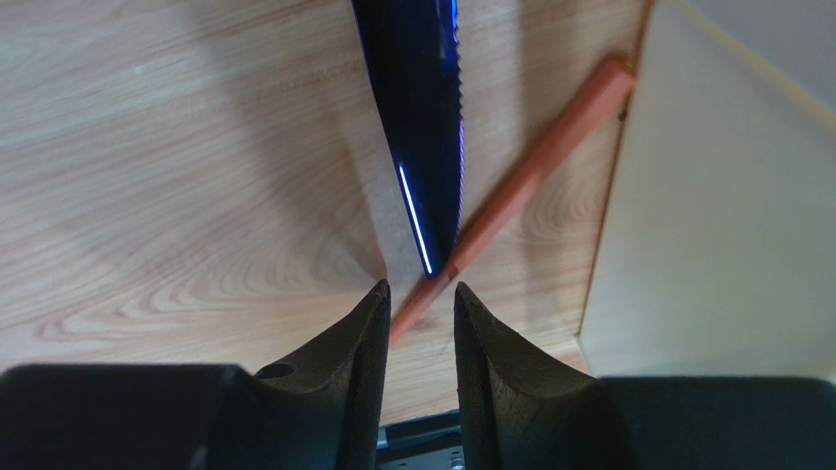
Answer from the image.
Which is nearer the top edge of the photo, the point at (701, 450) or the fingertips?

the fingertips

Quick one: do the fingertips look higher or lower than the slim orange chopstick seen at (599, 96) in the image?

lower

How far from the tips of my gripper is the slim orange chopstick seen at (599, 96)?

about 8.3 centimeters

